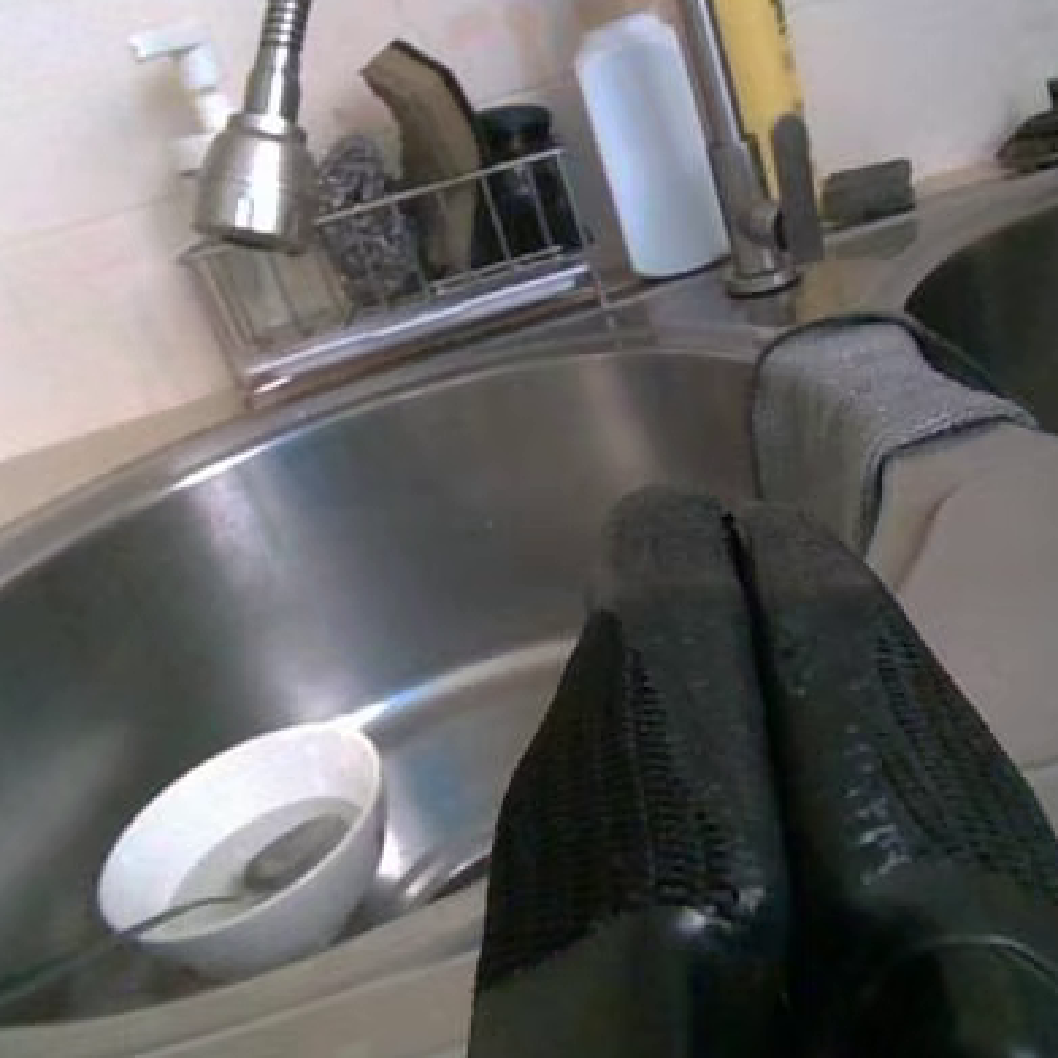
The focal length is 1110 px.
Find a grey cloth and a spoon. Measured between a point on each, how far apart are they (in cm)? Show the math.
Grey cloth: at (851, 391), depth: about 37.7 cm
Spoon: at (285, 861), depth: about 44.9 cm
Difference across the image: about 28.8 cm
Depth difference = 44.9 - 37.7 = 7.2 cm
Distance = sqrt(difference across the image^2 + depth difference^2) = sqrt(28.8^2 + 7.2^2) = 29.7 cm
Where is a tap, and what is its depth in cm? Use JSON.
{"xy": [255, 179], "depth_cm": 35.0}
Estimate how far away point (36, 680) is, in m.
0.44
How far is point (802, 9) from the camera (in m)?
0.60
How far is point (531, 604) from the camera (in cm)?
54.7
